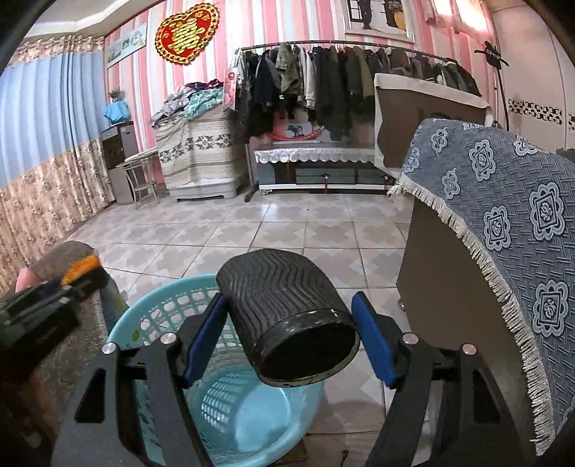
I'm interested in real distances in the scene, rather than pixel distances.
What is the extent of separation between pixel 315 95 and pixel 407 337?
5.499 feet

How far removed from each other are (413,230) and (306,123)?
1666mm

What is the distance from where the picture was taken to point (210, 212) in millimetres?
1725

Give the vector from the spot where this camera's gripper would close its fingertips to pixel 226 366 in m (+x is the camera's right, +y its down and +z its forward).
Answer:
(-0.122, 0.216, 0.234)

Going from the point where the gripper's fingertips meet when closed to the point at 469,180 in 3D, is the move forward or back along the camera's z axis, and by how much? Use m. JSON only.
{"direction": "forward", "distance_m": 0.188}

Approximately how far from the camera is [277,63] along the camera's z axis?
1.214 meters

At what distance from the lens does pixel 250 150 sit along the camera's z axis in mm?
1947

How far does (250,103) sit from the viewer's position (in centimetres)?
141.9

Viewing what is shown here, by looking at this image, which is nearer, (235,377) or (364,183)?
(235,377)

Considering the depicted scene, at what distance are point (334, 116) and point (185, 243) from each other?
1367mm

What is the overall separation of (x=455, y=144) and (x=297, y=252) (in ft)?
3.085

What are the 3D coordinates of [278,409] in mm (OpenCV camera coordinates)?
(-17, 310, 306)

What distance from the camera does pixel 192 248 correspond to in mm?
1283

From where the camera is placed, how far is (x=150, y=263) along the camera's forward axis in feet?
3.830

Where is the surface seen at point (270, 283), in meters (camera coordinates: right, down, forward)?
(-0.009, 0.024, 0.108)

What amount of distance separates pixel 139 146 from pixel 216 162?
142.4 centimetres

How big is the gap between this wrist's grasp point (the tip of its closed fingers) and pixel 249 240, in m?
1.211

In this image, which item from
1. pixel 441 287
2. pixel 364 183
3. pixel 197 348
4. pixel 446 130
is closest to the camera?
pixel 197 348

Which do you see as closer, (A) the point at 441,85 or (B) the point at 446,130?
(B) the point at 446,130

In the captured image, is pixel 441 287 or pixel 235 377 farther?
pixel 441 287

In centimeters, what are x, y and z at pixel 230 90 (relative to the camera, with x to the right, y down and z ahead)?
(-44.5, -112.4, 140.5)

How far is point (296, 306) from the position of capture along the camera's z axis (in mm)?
93

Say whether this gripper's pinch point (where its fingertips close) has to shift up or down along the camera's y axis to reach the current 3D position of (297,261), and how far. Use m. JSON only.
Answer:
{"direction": "up", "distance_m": 0.022}

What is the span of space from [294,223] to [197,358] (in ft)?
4.595

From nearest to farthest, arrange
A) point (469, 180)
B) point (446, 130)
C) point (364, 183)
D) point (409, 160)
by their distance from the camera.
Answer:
point (469, 180), point (446, 130), point (409, 160), point (364, 183)

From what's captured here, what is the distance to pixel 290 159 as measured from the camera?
176.7 centimetres

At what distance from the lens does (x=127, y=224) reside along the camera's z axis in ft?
5.569
